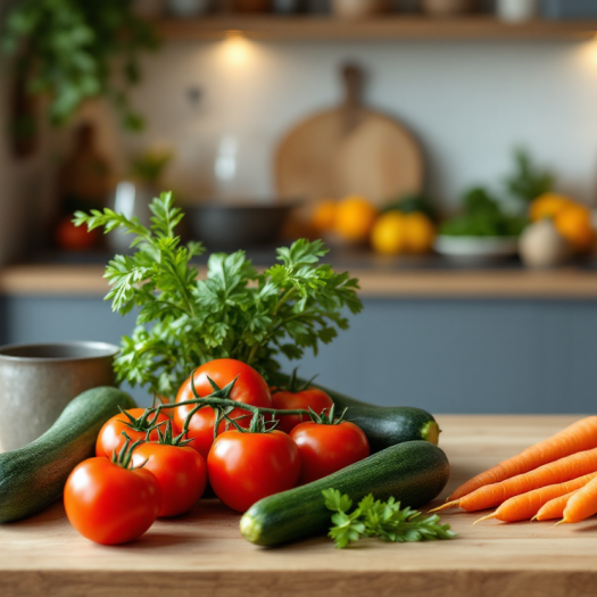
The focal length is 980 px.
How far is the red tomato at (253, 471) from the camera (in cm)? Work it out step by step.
Edges: (206, 467), (301, 467)
Physical size: about 8.8 cm
Apparent size = 301 - 206 = 95 px
Depth = focal length * physical size / apparent size = 980 * 8.8 / 95 = 90.8 cm
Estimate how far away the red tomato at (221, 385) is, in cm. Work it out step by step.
Edges: (177, 431), (255, 370)
Physical size: about 10.1 cm
Apparent size = sqrt((255 - 177)^2 + (431 - 370)^2) = 99 px
Depth = focal length * physical size / apparent size = 980 * 10.1 / 99 = 100.0 cm
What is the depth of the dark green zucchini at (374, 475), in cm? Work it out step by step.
Edges: (239, 523), (449, 465)
Physical size: about 20.2 cm
Apparent size = sqrt((449 - 239)^2 + (523 - 465)^2) = 218 px
Depth = focal length * physical size / apparent size = 980 * 20.2 / 218 = 90.8 cm
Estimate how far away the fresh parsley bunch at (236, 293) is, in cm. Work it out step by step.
Edges: (113, 364), (362, 304)
Physical size: about 27.9 cm
Apparent size = sqrt((362 - 113)^2 + (364 - 304)^2) = 256 px
Depth = focal length * physical size / apparent size = 980 * 27.9 / 256 = 106.8 cm
